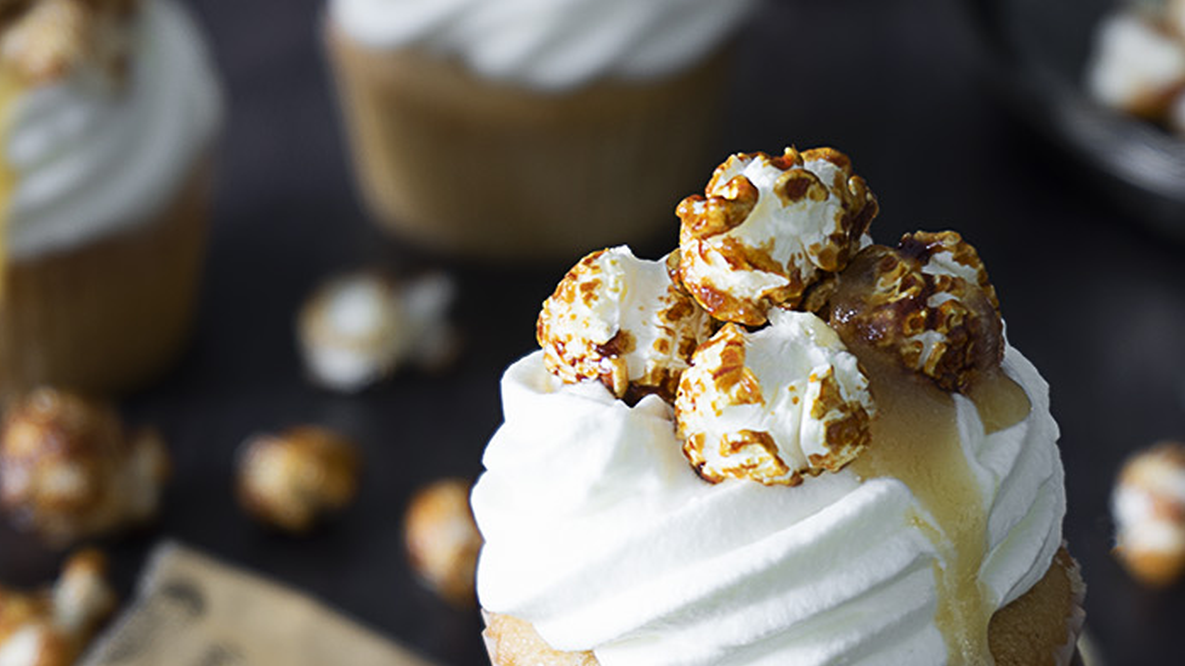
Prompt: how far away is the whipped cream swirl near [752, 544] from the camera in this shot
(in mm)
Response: That's 455mm.

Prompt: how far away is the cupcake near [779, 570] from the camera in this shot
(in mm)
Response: That's 454mm.

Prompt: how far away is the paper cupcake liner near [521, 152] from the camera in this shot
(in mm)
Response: That's 753mm.

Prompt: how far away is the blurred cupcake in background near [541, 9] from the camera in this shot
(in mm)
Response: That's 721mm.

